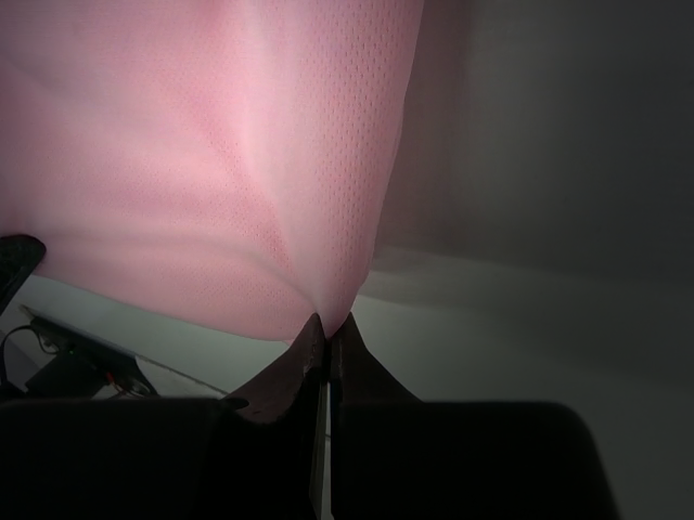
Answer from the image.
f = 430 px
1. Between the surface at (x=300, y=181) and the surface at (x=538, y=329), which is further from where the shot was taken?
The surface at (x=538, y=329).
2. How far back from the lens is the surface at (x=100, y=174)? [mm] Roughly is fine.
159 millimetres.
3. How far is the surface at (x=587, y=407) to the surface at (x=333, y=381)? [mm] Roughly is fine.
135 millimetres.
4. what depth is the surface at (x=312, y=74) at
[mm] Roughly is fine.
103 millimetres.
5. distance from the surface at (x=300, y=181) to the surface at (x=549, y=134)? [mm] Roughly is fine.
66 millimetres.
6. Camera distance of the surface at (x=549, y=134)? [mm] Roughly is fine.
108 millimetres.
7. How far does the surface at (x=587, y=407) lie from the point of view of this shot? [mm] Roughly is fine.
171 millimetres.
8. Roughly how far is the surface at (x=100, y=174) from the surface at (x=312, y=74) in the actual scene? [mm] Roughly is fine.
102 millimetres.
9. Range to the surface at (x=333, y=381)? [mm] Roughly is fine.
86 millimetres.
